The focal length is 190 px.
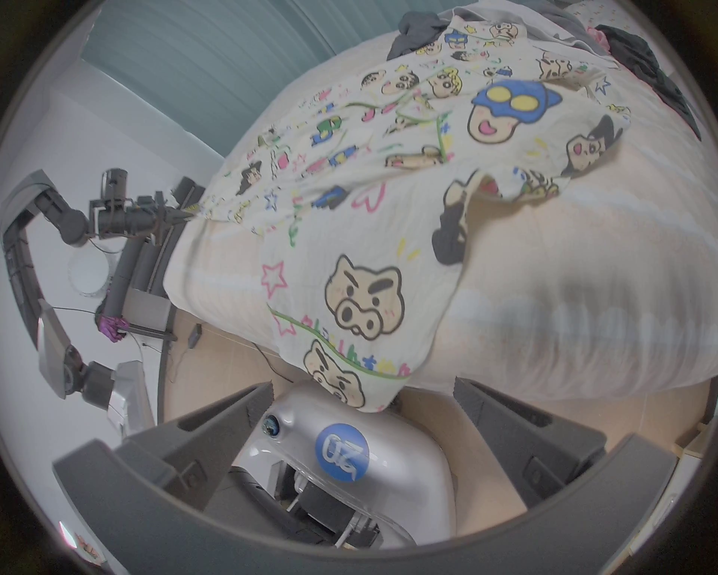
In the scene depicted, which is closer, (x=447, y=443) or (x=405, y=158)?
(x=405, y=158)

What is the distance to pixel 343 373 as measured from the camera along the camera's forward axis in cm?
11.2

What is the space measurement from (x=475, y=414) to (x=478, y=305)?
0.05 metres

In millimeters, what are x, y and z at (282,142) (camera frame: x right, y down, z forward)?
(-131, -249, 271)

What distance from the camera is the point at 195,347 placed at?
1.16m

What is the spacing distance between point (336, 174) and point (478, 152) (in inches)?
4.74

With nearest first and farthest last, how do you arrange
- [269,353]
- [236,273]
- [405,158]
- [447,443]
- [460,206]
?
[460,206] < [405,158] < [236,273] < [447,443] < [269,353]

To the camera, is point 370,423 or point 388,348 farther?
point 370,423

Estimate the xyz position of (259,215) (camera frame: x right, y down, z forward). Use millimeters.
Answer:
(-111, -81, 196)

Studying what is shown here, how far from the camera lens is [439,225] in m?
0.08

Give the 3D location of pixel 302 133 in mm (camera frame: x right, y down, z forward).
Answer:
(-88, -242, 248)

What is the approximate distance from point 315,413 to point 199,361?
1.31 m

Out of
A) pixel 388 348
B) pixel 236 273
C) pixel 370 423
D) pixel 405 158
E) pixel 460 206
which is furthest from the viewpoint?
pixel 370 423

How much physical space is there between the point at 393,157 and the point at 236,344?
111.1 cm

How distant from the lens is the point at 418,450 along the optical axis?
0.22 metres

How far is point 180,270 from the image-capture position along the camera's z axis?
0.39m

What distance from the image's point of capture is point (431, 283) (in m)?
0.09

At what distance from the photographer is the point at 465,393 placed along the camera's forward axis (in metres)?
0.08

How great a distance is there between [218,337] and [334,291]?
1294 millimetres

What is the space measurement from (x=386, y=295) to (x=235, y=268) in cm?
20.0

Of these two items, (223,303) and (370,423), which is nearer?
(223,303)

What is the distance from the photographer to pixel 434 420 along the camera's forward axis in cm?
41.7

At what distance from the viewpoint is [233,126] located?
1338 millimetres
